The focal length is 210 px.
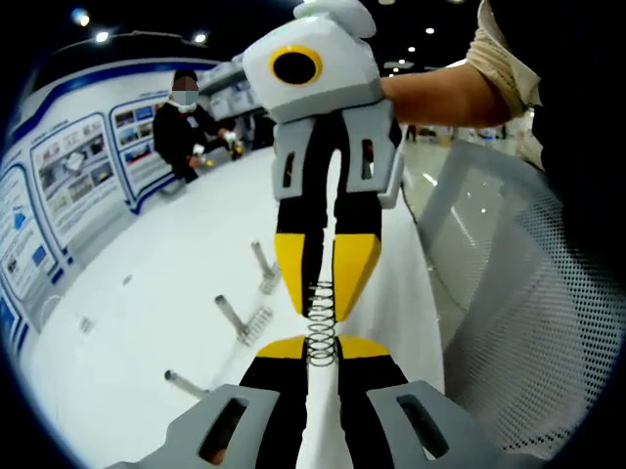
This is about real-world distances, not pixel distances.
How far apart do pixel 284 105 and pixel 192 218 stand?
0.573 meters

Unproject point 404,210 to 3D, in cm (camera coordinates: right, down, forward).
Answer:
(16.8, -5.4, 36.7)

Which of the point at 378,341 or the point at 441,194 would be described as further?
the point at 441,194

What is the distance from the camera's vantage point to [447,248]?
0.252 m

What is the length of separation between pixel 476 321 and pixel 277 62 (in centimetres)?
27.8

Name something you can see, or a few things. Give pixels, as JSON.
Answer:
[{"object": "small steel spring", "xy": [322, 327]}]

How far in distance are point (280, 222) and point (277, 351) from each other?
0.071 metres

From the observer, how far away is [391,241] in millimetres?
299

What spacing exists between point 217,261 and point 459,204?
397 mm

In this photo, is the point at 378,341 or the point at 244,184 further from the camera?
the point at 244,184

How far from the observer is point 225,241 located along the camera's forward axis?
39.1 cm

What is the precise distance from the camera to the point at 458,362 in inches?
6.17

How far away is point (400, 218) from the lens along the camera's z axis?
34.7 centimetres

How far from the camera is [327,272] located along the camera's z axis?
0.893 ft

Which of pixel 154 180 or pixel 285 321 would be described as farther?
pixel 154 180

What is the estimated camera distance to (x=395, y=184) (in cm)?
9.9

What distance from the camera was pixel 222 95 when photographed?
2.271 metres

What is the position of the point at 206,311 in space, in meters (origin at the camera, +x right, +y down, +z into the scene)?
(-0.148, 0.098, 0.243)
